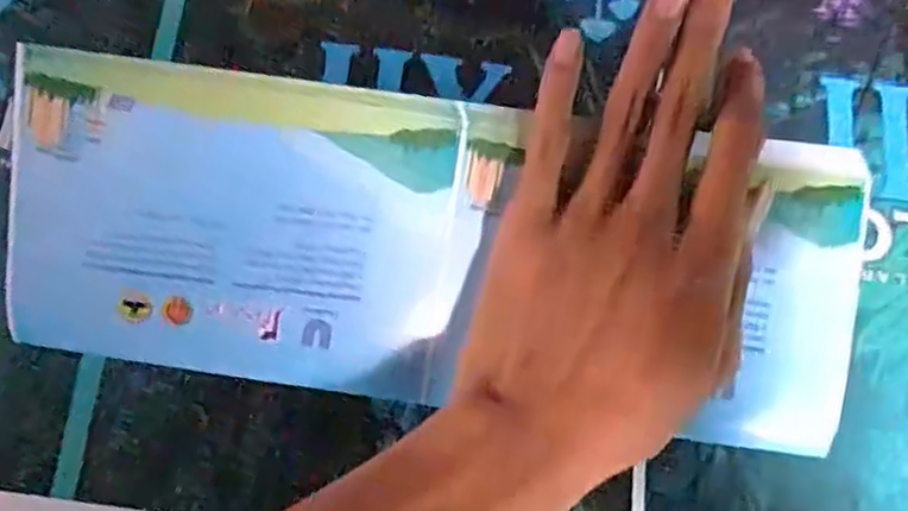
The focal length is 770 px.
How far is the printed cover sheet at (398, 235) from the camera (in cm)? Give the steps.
Edge pixels: (12, 191), (860, 300)
Physical size ≈ 30.9 cm
Size in the image = √((860 − 12)² + (300 − 191)²) = 855 px
Distance from the camera = focal length × physical size / size in the image = 770 × 30.9 / 855 = 27.8 cm
